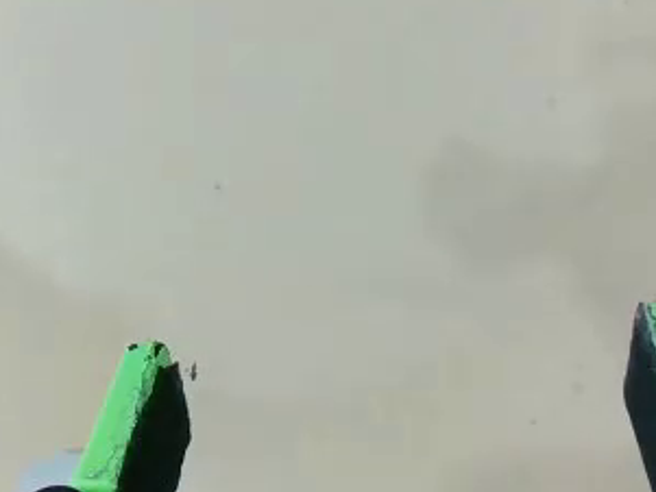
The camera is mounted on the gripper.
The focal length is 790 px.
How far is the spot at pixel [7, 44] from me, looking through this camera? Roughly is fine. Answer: Roughly 44 centimeters from the viewpoint.
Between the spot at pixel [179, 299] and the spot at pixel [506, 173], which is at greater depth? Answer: The spot at pixel [179, 299] is the more distant one.
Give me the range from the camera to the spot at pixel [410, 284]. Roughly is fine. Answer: Maybe 35 centimeters.
